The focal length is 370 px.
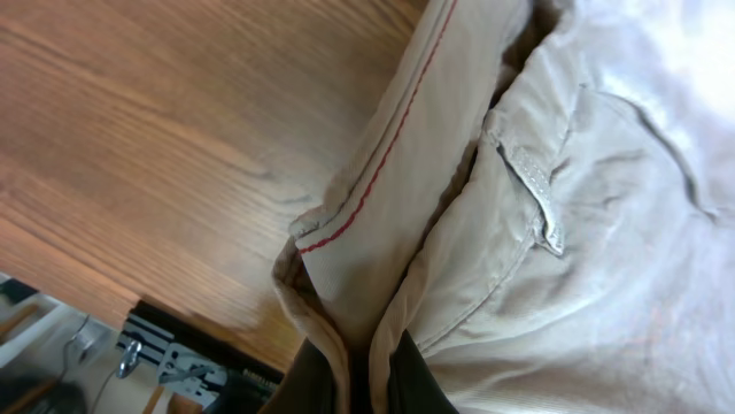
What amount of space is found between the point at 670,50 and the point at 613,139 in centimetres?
6.3

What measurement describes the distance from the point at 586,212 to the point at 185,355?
0.390m

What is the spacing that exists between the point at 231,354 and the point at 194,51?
29.5 cm

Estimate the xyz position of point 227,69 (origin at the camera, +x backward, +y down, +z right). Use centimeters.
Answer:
(-27.8, -10.4, -10.6)

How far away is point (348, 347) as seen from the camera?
8.9 centimetres

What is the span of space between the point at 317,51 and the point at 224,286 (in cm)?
23.7

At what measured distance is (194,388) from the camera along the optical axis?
0.388 meters

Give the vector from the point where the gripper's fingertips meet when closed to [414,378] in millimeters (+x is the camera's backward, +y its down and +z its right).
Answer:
(31, -4, 9)

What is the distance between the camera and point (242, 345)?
1.291 ft

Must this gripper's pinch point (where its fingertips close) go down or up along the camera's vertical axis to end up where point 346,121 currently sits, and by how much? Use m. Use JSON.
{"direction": "up", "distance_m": 0.100}

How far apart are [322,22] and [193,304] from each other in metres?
0.294

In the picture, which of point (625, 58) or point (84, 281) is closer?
point (625, 58)

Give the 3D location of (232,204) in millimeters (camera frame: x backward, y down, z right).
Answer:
(-325, -4, -119)

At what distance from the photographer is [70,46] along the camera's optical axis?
284mm

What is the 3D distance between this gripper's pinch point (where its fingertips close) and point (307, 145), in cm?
22.3

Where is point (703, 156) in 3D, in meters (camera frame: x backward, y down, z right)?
(-0.261, -0.036, 0.237)

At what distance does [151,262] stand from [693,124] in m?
0.462

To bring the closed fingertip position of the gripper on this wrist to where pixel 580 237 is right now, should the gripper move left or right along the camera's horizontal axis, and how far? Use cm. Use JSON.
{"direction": "right", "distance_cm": 16.4}

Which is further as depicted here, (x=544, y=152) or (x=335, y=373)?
(x=544, y=152)

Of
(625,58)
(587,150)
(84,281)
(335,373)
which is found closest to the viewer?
(335,373)

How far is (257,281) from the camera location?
35.6 cm

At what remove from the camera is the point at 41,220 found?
354mm

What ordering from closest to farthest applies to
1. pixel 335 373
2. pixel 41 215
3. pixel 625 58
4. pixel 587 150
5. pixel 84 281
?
pixel 335 373 < pixel 625 58 < pixel 587 150 < pixel 41 215 < pixel 84 281

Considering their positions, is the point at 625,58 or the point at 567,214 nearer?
the point at 625,58

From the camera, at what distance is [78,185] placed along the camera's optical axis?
1.094ft

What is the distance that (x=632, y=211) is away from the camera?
0.285m

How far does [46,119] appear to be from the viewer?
12.25 inches
